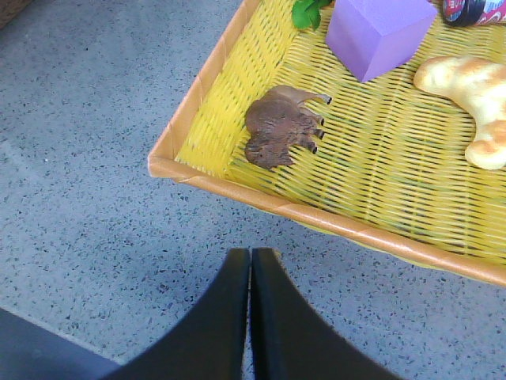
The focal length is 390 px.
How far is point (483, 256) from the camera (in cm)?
27.3
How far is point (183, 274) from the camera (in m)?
0.27
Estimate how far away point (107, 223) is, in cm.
29.0
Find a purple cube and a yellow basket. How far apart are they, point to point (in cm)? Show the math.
Purple cube: at (375, 36), depth ~ 31.6 cm
Yellow basket: at (389, 184), depth ~ 30.0 cm
Difference across the image ~ 11.9 cm
Depth difference = 31.6 - 30.0 = 1.6 cm
Total distance = sqrt(difference across the image**2 + depth difference**2) = sqrt(11.9**2 + 1.6**2) = 12.0 cm
